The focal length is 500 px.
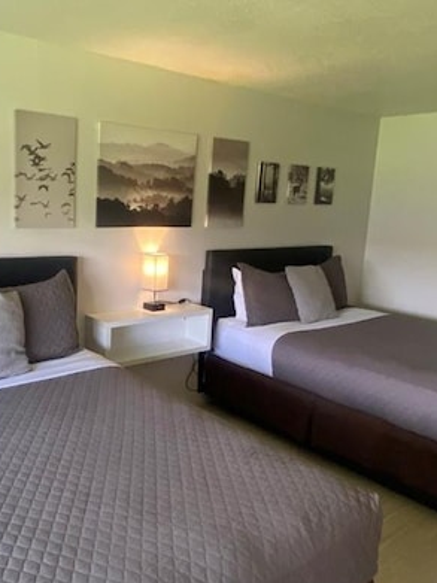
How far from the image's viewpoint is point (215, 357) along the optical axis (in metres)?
3.61

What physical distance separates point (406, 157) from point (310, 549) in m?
3.92

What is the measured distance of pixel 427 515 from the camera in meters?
2.76

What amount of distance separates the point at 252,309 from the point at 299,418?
0.78m

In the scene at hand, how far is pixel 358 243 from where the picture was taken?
486cm

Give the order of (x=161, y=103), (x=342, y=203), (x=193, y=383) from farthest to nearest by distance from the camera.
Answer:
1. (x=342, y=203)
2. (x=193, y=383)
3. (x=161, y=103)

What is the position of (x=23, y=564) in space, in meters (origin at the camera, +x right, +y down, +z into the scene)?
(-0.46, 0.63, 1.12)

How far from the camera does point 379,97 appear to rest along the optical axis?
3.88 metres

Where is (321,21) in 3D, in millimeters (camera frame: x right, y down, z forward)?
(415, -1168, 2269)

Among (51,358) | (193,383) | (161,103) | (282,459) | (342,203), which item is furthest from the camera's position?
(342,203)

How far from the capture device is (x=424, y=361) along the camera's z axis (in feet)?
10.3

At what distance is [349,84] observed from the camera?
345cm

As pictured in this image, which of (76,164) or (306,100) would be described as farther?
(306,100)

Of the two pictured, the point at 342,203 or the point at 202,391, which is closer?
the point at 202,391

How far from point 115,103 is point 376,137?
2.71 meters

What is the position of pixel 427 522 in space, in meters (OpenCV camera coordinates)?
(0.95, 1.10, 2.70)

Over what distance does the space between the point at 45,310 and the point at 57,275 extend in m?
0.24

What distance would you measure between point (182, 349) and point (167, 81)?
170 centimetres

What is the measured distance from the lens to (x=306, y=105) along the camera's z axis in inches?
159

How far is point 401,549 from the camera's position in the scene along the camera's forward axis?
245 centimetres

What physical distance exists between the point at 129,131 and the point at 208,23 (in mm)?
889

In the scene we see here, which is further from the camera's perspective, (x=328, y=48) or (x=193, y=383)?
(x=193, y=383)

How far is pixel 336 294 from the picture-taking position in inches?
167
